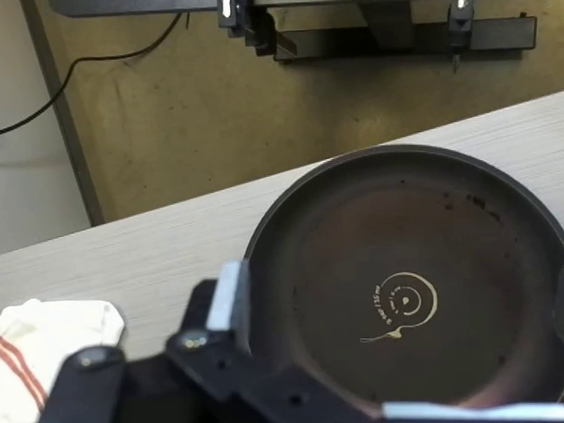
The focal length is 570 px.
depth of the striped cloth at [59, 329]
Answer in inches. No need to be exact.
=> Looks like 25 inches.
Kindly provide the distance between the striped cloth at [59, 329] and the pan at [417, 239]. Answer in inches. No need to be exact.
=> I get 16 inches.
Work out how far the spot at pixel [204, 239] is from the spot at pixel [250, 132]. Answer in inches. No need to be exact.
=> They're about 36 inches apart.
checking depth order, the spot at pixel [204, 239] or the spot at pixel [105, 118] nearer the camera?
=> The spot at pixel [204, 239], it seems.
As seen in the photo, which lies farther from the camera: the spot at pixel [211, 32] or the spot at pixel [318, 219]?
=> I'd go with the spot at pixel [211, 32].
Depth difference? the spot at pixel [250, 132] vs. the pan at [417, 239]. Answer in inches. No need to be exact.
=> The spot at pixel [250, 132] is 36 inches farther back.
